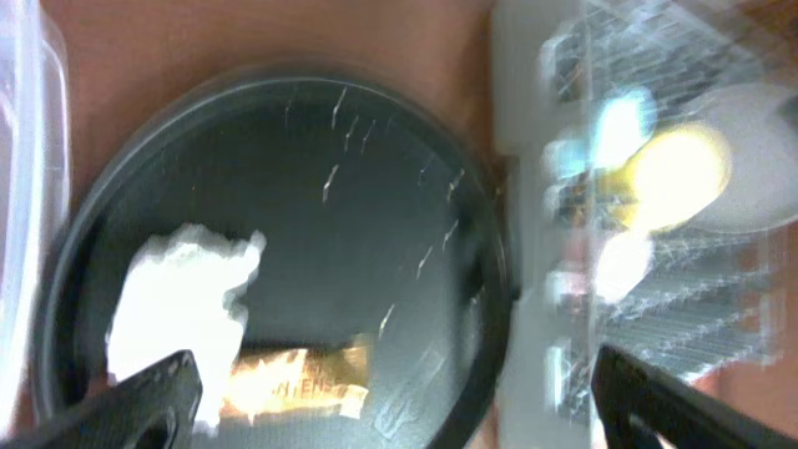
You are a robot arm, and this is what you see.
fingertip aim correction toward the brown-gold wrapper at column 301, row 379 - Left by 6.8 centimeters and down by 14.8 centimeters
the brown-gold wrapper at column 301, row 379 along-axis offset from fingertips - 13.4 centimeters
